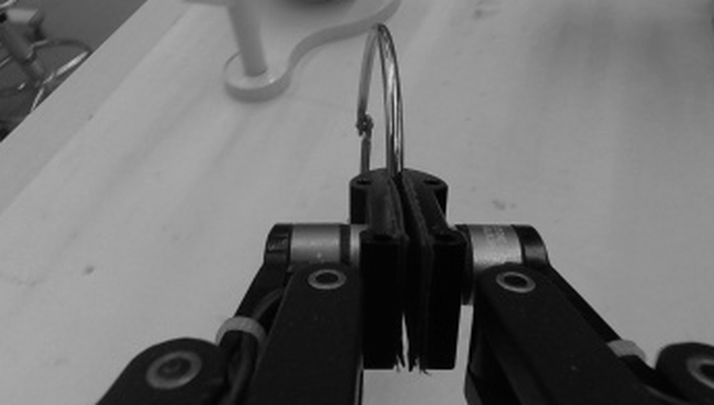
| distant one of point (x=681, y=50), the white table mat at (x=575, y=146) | Point (x=681, y=50) |
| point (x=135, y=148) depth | 358 mm |
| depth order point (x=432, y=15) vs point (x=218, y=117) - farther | Point (x=432, y=15) |
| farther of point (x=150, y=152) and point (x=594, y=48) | Point (x=594, y=48) |
